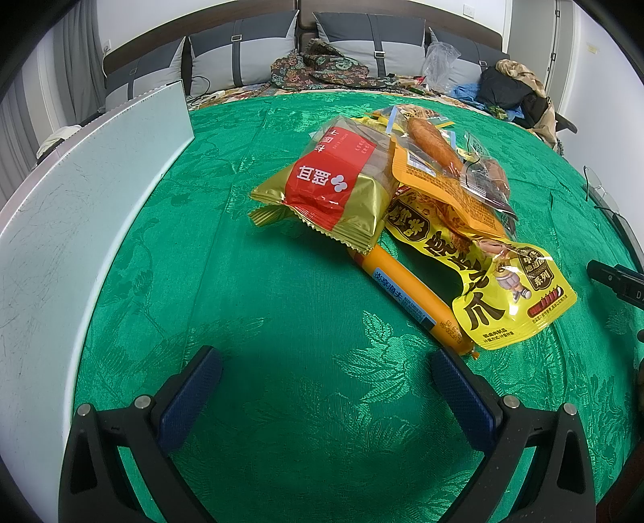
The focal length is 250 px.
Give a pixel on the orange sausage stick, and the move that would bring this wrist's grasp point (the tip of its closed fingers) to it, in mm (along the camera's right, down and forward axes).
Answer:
(406,297), offset (42, -25, -9)

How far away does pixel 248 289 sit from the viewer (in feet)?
0.451

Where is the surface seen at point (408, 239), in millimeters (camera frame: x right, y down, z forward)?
(51, -23, 146)

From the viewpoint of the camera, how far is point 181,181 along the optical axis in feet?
0.710

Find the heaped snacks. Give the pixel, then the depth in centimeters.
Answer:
(402, 201), 15.9 centimeters

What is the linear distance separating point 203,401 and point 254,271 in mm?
81

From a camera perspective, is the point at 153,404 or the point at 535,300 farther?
the point at 535,300

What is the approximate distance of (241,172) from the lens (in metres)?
0.215

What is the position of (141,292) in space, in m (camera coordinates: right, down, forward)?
(-0.125, 0.010, 0.136)

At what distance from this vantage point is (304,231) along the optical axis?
0.164 m

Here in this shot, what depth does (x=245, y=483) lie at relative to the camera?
0.077m

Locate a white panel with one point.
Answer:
(80, 209)

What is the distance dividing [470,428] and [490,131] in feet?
1.725

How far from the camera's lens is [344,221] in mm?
119

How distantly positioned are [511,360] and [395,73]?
1.307 m

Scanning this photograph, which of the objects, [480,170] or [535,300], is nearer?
[535,300]

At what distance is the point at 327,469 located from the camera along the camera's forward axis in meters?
0.083

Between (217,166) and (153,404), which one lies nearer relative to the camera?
(153,404)

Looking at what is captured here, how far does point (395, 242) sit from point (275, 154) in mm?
166

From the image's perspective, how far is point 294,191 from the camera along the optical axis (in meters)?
0.122
